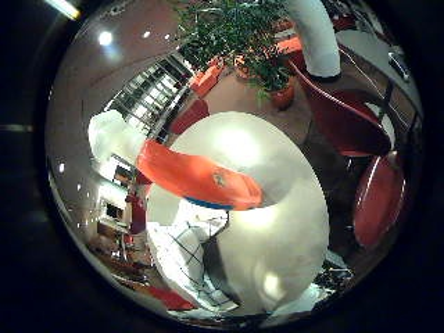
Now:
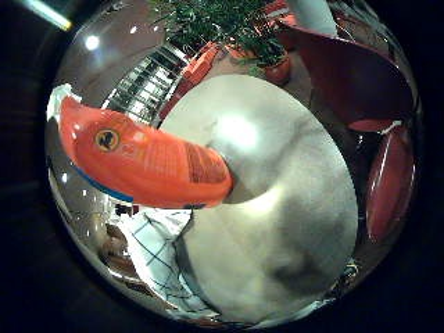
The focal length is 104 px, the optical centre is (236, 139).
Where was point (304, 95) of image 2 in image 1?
[305, 119]
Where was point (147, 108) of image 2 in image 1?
[150, 114]
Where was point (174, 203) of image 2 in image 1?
[243, 208]
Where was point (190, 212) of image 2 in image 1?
[226, 217]
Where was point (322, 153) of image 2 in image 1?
[309, 183]
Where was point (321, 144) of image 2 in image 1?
[309, 178]
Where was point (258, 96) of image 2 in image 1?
[276, 144]
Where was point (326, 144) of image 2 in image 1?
[312, 179]
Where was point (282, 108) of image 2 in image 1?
[291, 156]
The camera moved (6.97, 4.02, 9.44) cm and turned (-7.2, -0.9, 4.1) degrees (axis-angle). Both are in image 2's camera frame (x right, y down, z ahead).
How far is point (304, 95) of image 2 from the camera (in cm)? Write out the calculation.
Same point in image 1: (305, 119)
Lens distortion: too large to triangulate
Depth ~ 95.8 cm
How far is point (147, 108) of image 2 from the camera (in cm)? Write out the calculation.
Same point in image 1: (150, 114)
Lens distortion: too large to triangulate
Depth ~ 387.4 cm
